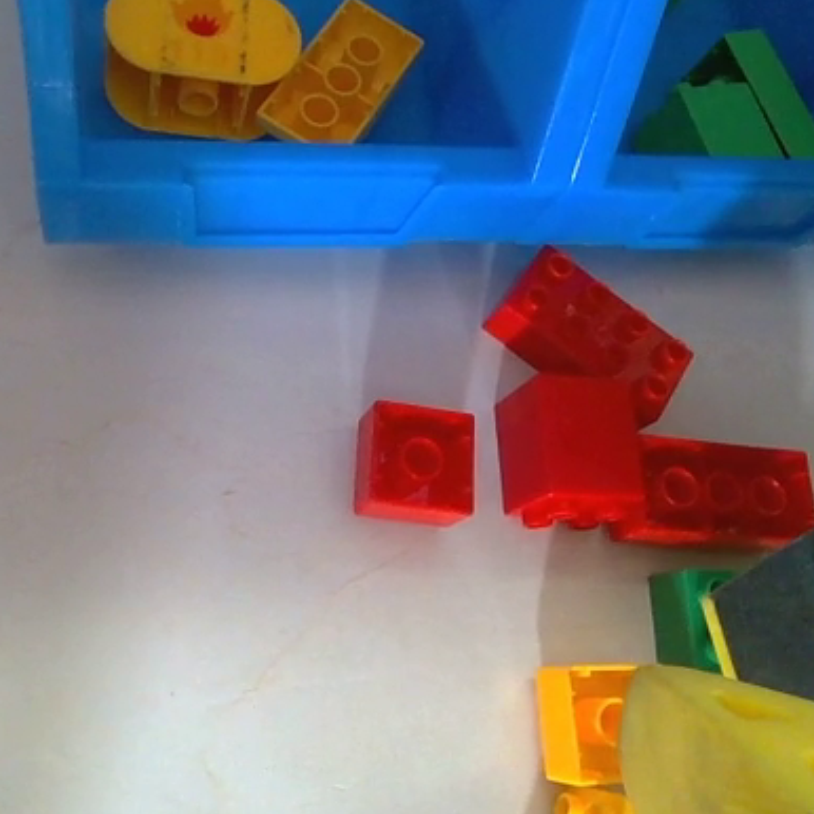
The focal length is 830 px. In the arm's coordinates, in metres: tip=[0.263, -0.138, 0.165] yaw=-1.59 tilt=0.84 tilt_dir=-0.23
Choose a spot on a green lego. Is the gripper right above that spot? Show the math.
Green lego: pixel (686, 646)
Where the gripper would land: (179, 719)
Error right in the image ≈ 0.150 m
Error up in the image ≈ 0.019 m
Image right, in the arm's axes = (cos(yaw), sin(yaw)) = (cos(-1.59), sin(-1.59)) = (-0.019, -1.000)
Image up, in the arm's axes = (-sin(yaw), cos(yaw)) = (1.000, -0.019)
Move = error right · image right + error up · image up = 0.150 · (-0.019, -1.000) + 0.019 · (1.000, -0.019) = (0.016, -0.150) m
Target = tip + move = (0.263, -0.138) + (0.016, -0.150) = (0.279, -0.288) m
Length of the move = √(0.016² + (-0.150)²) = 0.151 m
Lined up (within 0.02 m)? 0.151 ≥ 0.02, so no
